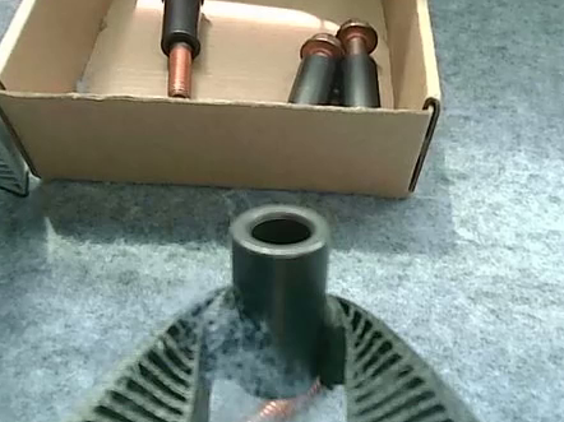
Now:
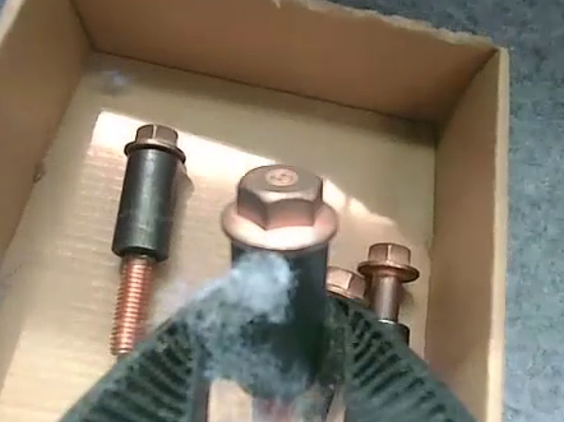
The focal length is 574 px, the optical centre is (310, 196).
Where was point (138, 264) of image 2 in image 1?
[180, 49]
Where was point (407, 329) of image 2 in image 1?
[375, 65]
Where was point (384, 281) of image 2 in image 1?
[353, 40]
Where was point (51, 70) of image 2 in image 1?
out of view
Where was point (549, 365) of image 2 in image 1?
[487, 93]
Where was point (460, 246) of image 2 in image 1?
[400, 5]
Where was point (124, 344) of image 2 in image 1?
[177, 90]
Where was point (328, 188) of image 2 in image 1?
[306, 18]
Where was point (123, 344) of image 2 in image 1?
[176, 90]
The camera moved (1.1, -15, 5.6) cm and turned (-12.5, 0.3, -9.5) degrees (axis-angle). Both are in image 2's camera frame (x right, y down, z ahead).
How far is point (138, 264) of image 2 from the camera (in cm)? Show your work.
In image 1: (180, 49)
Lens distortion: small
With the camera's turn undone = (180, 49) rotated by (12.5, -0.3, 9.5) degrees = (204, -117)
Parallax in y = -117 − 264 = -381 px
Pixels from centre = -117 − 196 = -313 px
Depth = (focal length × move down − pixels from centre × move ahead) / parallax = (574 × (-15) − (-313) × 5.6) / (-381) = (-8610 − (-1752.8)) / (-381) = -6857.2 / (-381) = 18.0 cm
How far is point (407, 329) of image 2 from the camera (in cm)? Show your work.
In image 1: (375, 65)
Lens distortion: small
With the camera's turn undone = (375, 65) rotated by (12.5, -0.3, 9.5) degrees = (410, -61)
Parallax in y = -61 − 329 = -390 px
Pixels from centre = -61 − 196 = -257 px
Depth = (focal length × move down − pixels from centre × move ahead) / parallax = (574 × (-15) − (-257) × 5.6) / (-390) = (-8610 − (-1439.2)) / (-390) = -7170.8 / (-390) = 18.4 cm
